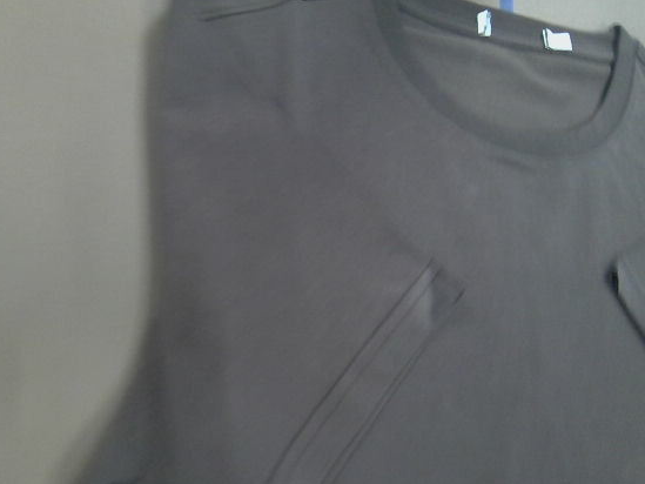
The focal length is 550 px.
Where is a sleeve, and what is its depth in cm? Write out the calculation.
Position in the image: (296, 307)
Opposite edges: (156, 276), (432, 333)
Size in pixels = √((432 − 156)² + (333 − 276)²) = 282 px
Physical size ≈ 14.5 cm
Distance = focal length × physical size / size in pixels = 550 × 14.5 / 282 = 28.3 cm
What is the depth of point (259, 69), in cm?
29.8
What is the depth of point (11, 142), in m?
0.252
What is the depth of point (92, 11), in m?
0.278
